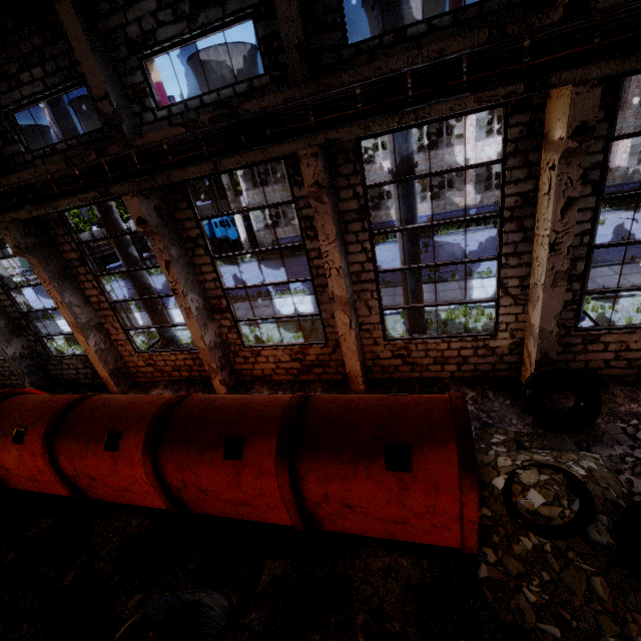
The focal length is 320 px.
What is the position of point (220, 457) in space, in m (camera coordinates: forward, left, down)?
(6.04, 1.88, 2.58)

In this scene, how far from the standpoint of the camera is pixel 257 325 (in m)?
16.1

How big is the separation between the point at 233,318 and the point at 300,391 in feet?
10.1

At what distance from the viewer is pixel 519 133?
612 centimetres

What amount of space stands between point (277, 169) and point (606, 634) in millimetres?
37566

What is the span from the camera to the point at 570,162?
5520 millimetres

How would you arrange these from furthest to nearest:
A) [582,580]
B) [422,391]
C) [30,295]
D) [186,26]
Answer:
[30,295]
[422,391]
[186,26]
[582,580]

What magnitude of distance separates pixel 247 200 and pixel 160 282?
10.4 m

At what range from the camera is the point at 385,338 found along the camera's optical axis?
902 cm

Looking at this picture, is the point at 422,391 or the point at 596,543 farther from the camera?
the point at 422,391

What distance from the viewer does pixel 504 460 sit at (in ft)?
20.9

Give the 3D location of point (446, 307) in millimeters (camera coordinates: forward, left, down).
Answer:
(13414, -5261, -524)

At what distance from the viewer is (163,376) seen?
472 inches

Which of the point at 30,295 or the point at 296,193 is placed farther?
the point at 30,295

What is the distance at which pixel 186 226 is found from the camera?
28.7 ft

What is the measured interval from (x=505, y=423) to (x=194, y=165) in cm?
912

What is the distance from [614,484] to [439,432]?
352 cm

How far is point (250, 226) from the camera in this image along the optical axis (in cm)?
3603

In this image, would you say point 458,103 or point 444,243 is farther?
point 444,243

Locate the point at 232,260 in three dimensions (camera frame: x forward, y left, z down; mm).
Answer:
(28328, 7746, -5267)

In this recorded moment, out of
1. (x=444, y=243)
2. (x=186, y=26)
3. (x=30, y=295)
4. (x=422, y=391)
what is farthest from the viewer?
(x=30, y=295)

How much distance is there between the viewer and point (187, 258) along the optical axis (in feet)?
29.8

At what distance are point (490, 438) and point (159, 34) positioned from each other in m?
11.2
